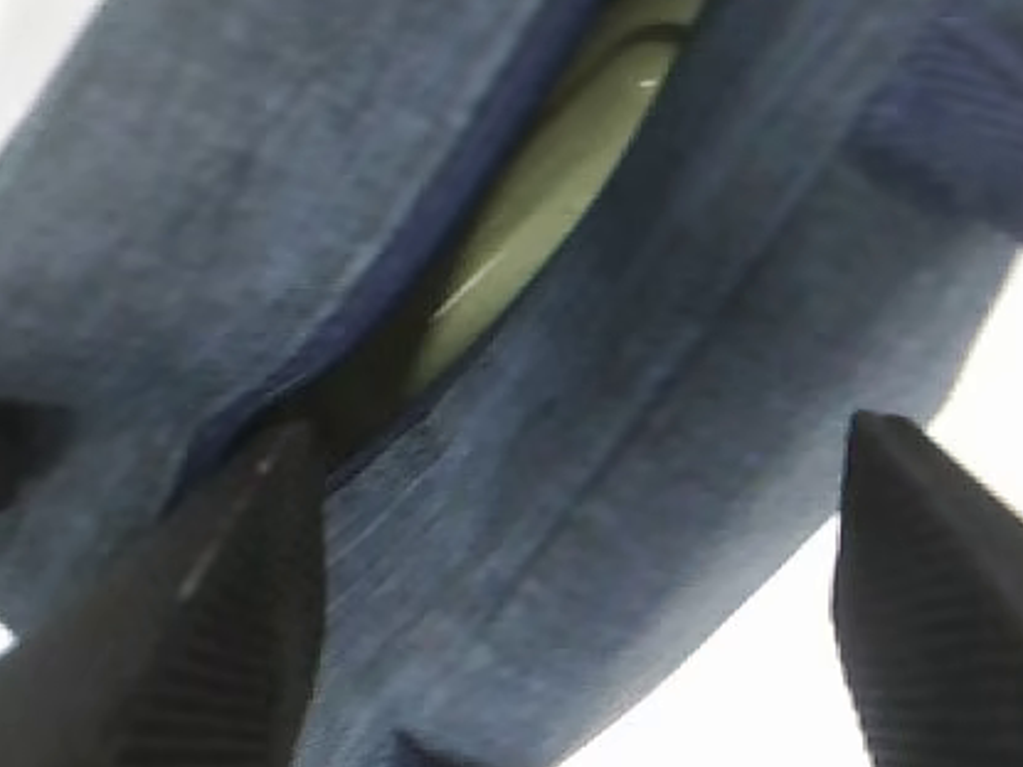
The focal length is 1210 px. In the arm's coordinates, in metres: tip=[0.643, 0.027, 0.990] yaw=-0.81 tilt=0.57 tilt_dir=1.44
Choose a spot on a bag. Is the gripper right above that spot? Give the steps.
Bag: at (277, 319)
Spot straight below the gripper: (863, 347)
Gap right in the image ≈ -0.055 m
Gap up in the image ≈ 0.016 m
Image right, in the arm's axes = (cos(yaw), sin(yaw)) = (cos(-0.81), sin(-0.81)) = (0.689, -0.724)
Image up, in the arm's axes = (-sin(yaw), cos(yaw)) = (0.724, 0.689)
Move = gap right × image right + gap up × image up = -0.055 × (0.689, -0.724) + 0.016 × (0.724, 0.689) = (-0.026, 0.051) m
New position = tip + move = (0.643, 0.027) + (-0.026, 0.051) = (0.617, 0.078) m
Distance to move = √((-0.026)² + 0.051²) = 0.057 m
Lined up (within 0.02 m)? 0.057 ≥ 0.02, so no
